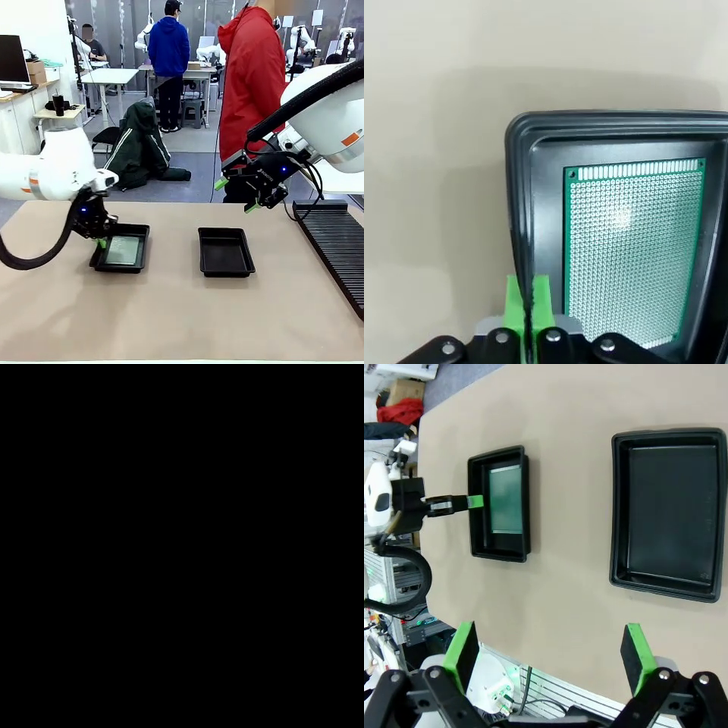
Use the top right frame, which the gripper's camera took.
[request] How long would a straight line from the green perforated BCB at (632, 252) to the spot at (622, 7) be?
[reply] 12.0 cm
[request] Which is the more faraway one, the spot at (364, 3) or the spot at (622, 7)?
[reply] It's the spot at (622, 7).
[request] Estimate depth: the spot at (715, 85).
[reply] The spot at (715, 85) sits about 17.6 cm away.
